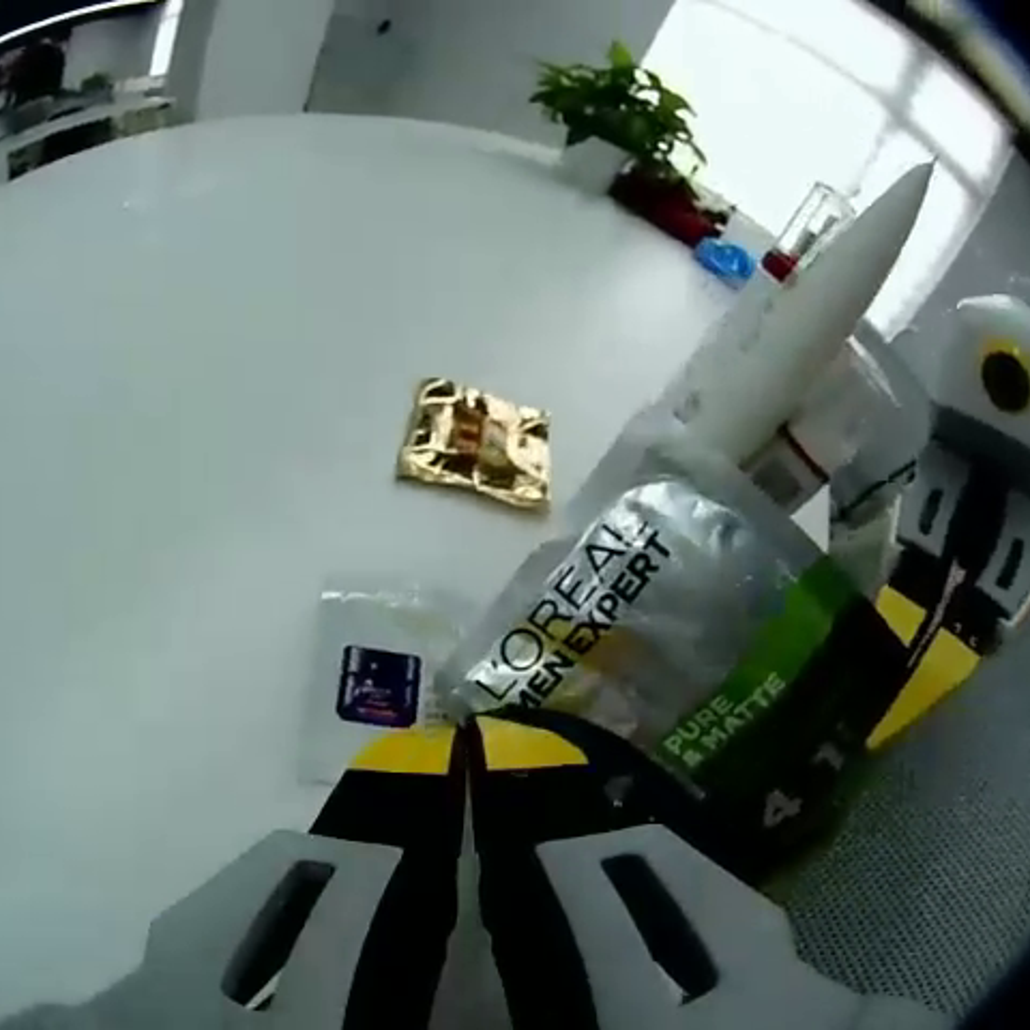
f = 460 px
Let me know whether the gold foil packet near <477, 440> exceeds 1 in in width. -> yes
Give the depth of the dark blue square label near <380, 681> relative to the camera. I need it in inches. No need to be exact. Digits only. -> 5
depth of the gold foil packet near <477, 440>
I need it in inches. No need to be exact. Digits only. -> 7
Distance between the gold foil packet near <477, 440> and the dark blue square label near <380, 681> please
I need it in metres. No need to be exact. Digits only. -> 0.11
